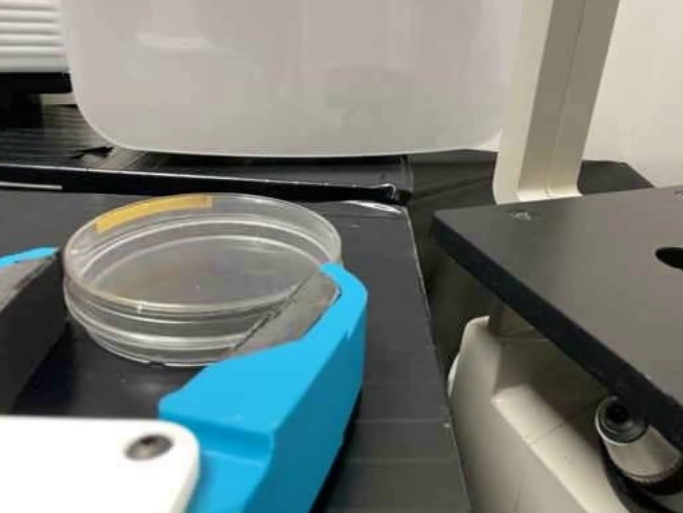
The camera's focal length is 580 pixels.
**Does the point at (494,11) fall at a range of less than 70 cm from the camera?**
yes

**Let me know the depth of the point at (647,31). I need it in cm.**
Roughly 89.9 cm from the viewpoint.

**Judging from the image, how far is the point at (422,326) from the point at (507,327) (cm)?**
I get 8.2 cm.

